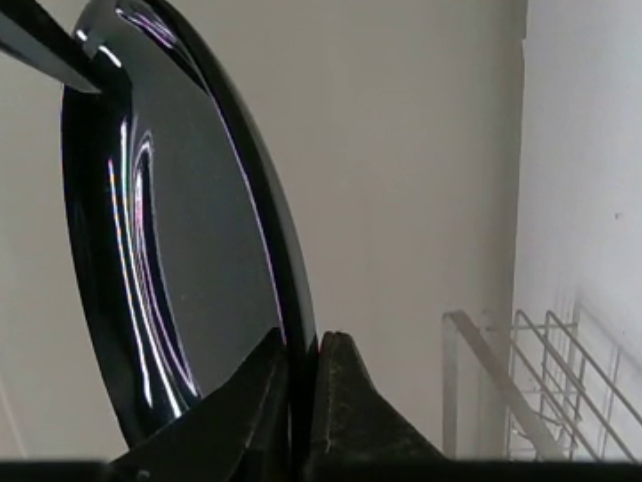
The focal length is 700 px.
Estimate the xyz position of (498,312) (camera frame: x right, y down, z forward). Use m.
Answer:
(0.196, 0.078, 0.760)

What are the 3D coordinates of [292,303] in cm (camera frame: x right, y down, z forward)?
(-0.5, 1.1, 12.5)

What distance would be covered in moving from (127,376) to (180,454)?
158 mm

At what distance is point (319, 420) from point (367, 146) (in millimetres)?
573

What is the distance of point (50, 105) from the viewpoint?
58.7 centimetres

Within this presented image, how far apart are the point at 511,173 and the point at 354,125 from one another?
6.57 inches

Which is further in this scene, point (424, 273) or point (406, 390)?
point (406, 390)

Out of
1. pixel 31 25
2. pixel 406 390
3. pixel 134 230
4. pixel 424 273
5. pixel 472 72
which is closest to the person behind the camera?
pixel 31 25

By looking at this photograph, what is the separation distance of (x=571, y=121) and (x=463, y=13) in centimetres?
14.2

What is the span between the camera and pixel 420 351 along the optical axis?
769mm

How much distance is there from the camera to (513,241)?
0.722 m

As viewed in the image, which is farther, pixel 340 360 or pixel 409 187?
pixel 409 187

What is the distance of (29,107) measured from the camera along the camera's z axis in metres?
0.586

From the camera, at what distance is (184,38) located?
143mm

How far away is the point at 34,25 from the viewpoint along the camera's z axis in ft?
0.512

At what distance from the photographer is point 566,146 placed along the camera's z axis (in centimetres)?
56.2

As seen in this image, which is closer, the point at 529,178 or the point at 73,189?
the point at 73,189

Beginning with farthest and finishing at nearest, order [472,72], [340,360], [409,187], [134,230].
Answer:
[409,187] > [472,72] > [134,230] > [340,360]

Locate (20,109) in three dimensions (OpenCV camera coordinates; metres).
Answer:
(-0.249, -0.109, 0.585)

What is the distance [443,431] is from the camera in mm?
824

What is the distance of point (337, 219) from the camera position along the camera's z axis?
68.1 centimetres

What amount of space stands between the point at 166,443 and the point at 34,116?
0.566 metres
